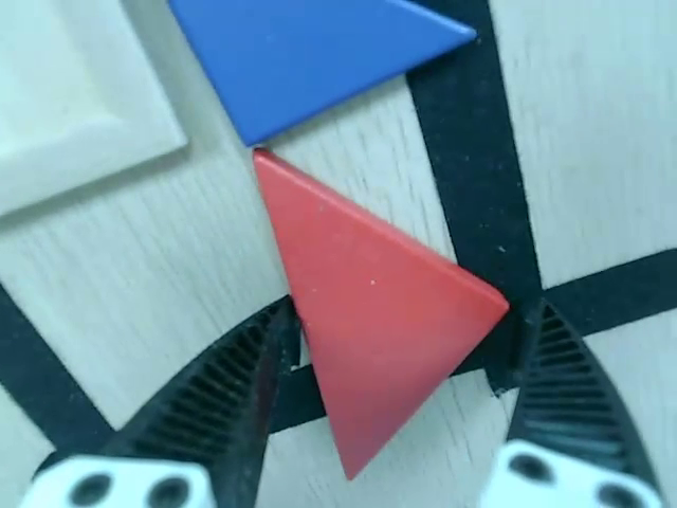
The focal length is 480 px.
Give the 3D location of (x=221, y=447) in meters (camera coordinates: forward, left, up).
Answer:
(0.084, 0.019, -0.035)

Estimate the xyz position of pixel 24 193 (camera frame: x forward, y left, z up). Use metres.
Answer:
(0.100, 0.064, 0.011)

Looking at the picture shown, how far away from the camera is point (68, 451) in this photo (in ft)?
0.44

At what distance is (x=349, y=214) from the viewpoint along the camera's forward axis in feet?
0.34

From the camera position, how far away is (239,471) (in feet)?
0.28

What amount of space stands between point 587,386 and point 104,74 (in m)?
0.11

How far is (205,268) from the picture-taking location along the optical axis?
11.0cm

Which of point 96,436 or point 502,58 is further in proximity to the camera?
point 96,436

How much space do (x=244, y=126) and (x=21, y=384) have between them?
3.53 inches

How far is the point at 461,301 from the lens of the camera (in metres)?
0.12

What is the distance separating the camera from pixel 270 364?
10.6 centimetres

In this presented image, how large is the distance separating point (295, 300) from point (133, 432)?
44 mm

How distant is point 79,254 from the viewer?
0.352ft

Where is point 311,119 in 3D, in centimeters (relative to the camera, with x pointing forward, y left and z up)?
(9.7, 0.4, 2.6)

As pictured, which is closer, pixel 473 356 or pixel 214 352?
pixel 214 352

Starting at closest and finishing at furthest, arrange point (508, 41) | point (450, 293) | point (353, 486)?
point (508, 41)
point (450, 293)
point (353, 486)

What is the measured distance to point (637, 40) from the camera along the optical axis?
0.09 meters

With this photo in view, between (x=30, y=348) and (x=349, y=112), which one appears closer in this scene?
(x=349, y=112)

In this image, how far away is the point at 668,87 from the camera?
0.10 metres

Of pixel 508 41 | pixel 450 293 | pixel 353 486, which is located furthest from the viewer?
pixel 353 486

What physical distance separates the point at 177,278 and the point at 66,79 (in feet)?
0.15

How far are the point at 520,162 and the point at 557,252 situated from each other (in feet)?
0.08
